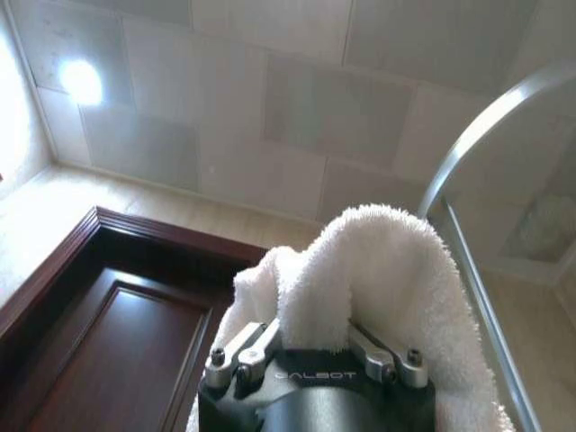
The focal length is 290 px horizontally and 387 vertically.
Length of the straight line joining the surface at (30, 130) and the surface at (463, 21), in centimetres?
~205.8 centimetres
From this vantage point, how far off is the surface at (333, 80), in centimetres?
~124.2 centimetres
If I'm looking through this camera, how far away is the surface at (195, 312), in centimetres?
~128.8 centimetres
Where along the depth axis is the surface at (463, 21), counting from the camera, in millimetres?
~1068 millimetres
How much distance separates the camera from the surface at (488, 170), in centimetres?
~126.2 centimetres
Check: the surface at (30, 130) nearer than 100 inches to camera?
Yes
